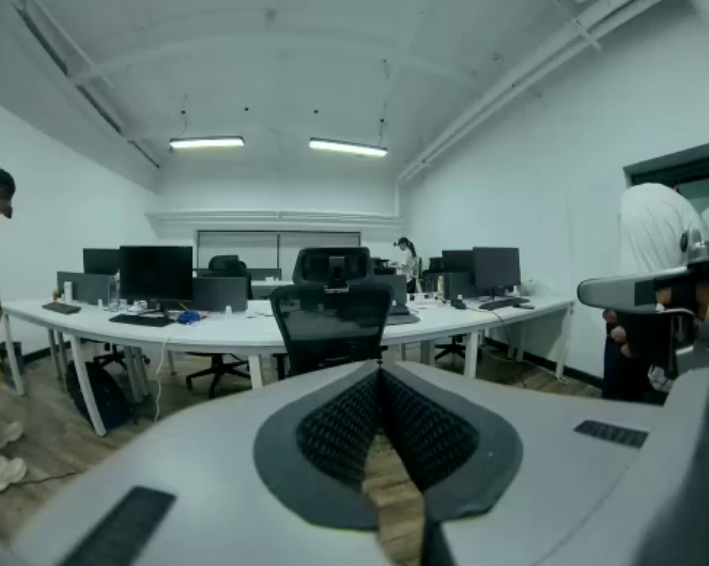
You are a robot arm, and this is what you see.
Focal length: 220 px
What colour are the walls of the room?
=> The walls of the room are white.
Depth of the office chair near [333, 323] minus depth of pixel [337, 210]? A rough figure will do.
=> approximately -11 feet
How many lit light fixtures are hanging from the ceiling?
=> Two light fixtures.
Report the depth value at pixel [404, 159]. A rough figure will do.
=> approximately 14 feet
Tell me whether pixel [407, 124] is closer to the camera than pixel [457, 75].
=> no
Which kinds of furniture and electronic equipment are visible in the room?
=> Desks, office chairs, monitors and keyboards.
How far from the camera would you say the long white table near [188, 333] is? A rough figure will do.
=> approximately 3 feet
